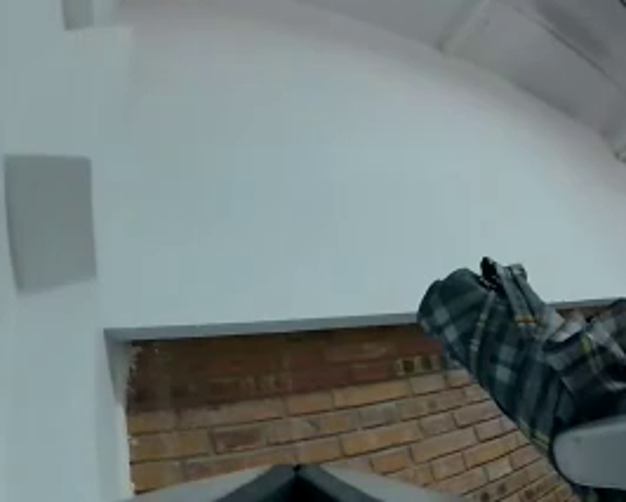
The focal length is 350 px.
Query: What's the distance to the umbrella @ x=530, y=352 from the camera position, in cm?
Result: The depth is 15.1 cm.
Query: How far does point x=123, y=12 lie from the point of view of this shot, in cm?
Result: About 115.8 cm.
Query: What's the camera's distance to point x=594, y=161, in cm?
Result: Point x=594, y=161 sits about 237.9 cm away.
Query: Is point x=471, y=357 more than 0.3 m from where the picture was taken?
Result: No.
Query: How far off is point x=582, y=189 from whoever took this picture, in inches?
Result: I'd estimate 74.5 in.
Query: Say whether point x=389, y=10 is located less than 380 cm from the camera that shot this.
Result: Yes.
